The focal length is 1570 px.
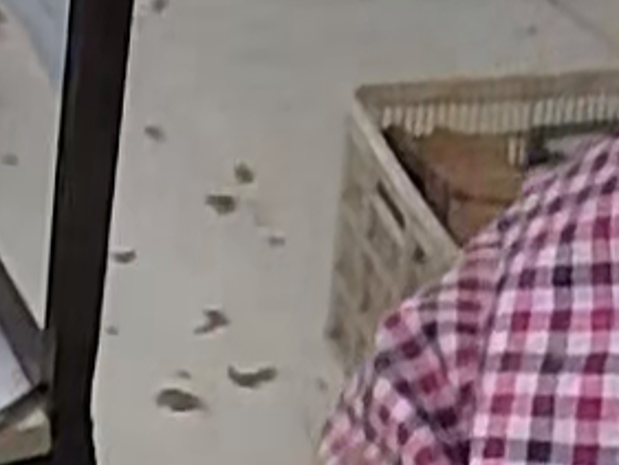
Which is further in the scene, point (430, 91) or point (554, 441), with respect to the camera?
point (430, 91)

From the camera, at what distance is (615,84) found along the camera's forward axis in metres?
1.749

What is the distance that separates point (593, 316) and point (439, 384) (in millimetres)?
62

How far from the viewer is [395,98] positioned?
65.96 inches

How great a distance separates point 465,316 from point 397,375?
0.070 feet

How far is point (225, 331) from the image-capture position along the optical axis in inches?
69.47

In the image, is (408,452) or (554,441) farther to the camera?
(408,452)

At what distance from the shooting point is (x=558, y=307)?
0.331 m

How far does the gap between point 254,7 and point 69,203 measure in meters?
1.682

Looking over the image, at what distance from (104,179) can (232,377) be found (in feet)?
2.645

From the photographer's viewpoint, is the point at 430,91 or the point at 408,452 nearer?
the point at 408,452

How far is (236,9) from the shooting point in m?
2.538

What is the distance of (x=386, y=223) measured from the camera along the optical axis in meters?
1.482

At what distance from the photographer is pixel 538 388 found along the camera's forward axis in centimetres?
32.6

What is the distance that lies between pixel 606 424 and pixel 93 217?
0.645 m

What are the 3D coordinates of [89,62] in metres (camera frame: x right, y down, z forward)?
(-0.115, -0.089, 0.813)

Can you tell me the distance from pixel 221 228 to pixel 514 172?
423 millimetres

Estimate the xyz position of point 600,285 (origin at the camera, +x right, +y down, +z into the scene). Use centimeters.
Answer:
(5.8, 1.0, 32.4)

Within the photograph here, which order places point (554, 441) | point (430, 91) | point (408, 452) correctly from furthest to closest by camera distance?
point (430, 91), point (408, 452), point (554, 441)

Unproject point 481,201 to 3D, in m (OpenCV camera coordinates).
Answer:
(0.166, -0.030, 1.552)

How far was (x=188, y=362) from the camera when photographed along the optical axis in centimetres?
169.8

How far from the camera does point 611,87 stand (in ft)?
5.742

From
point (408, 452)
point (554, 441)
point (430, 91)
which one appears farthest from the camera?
point (430, 91)
